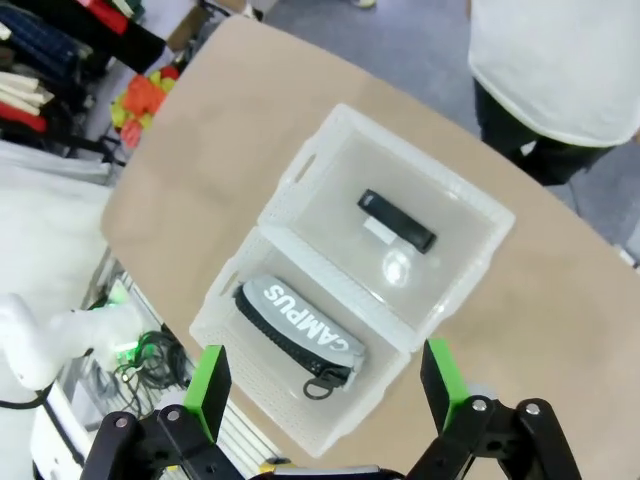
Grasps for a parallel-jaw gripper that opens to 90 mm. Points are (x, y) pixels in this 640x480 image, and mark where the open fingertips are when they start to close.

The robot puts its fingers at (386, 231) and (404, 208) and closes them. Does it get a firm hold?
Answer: Yes

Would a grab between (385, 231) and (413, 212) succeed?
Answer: Yes

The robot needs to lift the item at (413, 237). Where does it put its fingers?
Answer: [[388, 236], [408, 207]]

